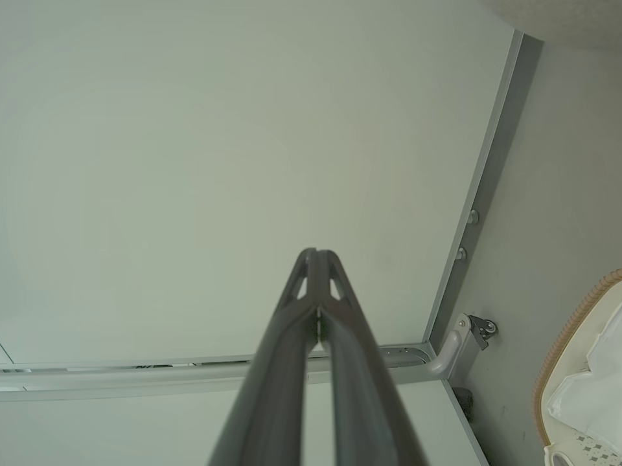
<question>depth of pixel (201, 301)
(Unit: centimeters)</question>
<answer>77.9 centimeters</answer>
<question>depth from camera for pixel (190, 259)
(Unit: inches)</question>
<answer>28.1 inches</answer>
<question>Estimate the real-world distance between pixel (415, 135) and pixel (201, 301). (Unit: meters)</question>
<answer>0.620 meters</answer>
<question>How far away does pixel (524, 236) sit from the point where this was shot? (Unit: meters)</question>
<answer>0.647 meters</answer>
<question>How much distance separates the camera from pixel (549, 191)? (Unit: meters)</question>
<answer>0.582 meters</answer>
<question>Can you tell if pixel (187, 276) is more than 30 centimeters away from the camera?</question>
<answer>yes</answer>
